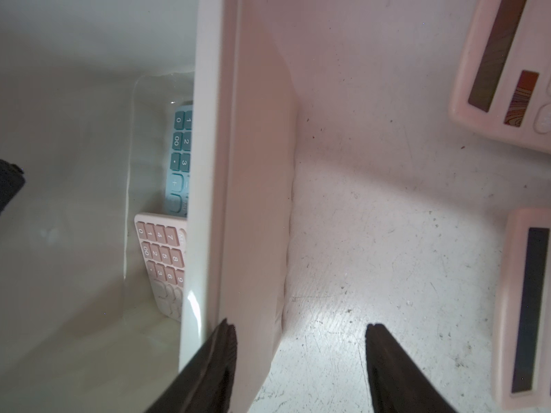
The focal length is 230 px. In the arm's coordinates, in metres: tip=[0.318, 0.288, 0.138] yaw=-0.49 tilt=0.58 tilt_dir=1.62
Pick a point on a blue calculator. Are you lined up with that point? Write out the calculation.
Blue calculator: pixel (177, 192)
Going straight down, the gripper lands at: (349, 268)
Error right in the picture ≈ -0.187 m
Error up in the picture ≈ 0.068 m
Picture right, in the arm's axes = (cos(yaw), sin(yaw)) = (cos(-0.49), sin(-0.49)) = (0.882, -0.471)
Picture up, in the arm's axes = (-sin(yaw), cos(yaw)) = (0.471, 0.882)
Move = error right × picture right + error up × picture up = -0.187 × (0.882, -0.471) + 0.068 × (0.471, 0.882) = (-0.133, 0.148) m
New position = tip + move = (0.318, 0.288) + (-0.133, 0.148) = (0.185, 0.436) m
Length of the move = √((-0.133)² + 0.148²) = 0.199 m
Lined up (within 0.02 m)? 0.199 ≥ 0.02, so no
